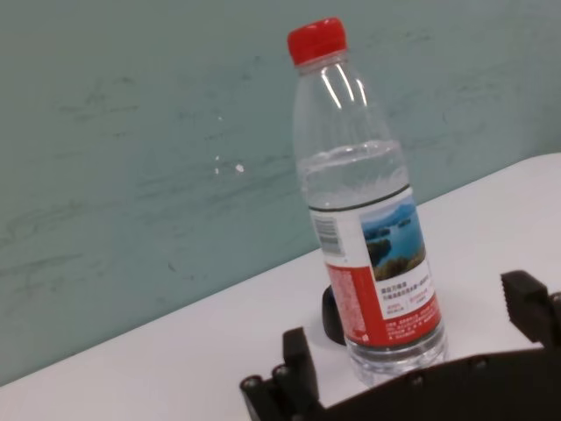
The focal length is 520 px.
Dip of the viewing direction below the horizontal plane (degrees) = 14
